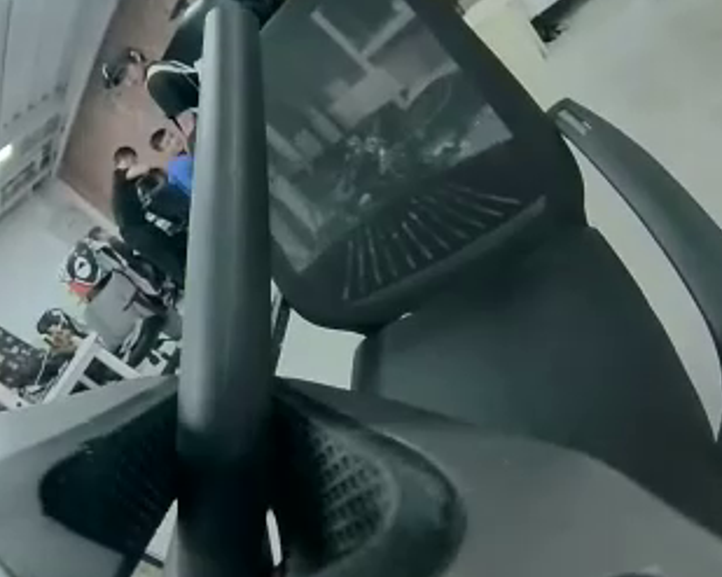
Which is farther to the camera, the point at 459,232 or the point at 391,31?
the point at 459,232

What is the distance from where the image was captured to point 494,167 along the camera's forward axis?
480 mm

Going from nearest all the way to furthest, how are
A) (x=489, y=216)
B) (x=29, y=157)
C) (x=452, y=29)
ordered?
(x=452, y=29), (x=489, y=216), (x=29, y=157)

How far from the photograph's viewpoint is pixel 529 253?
0.607 meters

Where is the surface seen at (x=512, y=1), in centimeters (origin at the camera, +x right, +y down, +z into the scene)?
(87.5, -132.8, 147.8)

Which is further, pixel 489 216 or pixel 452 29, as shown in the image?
pixel 489 216

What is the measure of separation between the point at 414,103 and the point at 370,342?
461mm

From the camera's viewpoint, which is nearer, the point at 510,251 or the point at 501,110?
the point at 501,110

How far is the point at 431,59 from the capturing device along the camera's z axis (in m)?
0.426

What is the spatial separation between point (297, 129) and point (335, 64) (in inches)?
4.72

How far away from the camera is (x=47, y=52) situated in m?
2.103

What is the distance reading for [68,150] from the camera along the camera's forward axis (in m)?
3.622

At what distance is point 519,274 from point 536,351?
0.451 feet

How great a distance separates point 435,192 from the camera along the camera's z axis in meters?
0.532

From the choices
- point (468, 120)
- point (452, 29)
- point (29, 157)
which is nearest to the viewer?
point (452, 29)

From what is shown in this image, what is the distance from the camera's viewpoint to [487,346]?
57.8 centimetres

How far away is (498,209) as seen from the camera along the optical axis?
1.714 feet

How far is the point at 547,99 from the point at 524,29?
0.387 meters

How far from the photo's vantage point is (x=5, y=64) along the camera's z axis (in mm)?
1645

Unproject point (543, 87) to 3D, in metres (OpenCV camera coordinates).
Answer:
(1.035, -0.978, 1.744)

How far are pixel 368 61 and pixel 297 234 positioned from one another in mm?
302

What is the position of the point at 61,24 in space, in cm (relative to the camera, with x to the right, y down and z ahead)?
(-273.8, -254.7, 197.7)

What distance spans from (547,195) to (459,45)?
230 millimetres
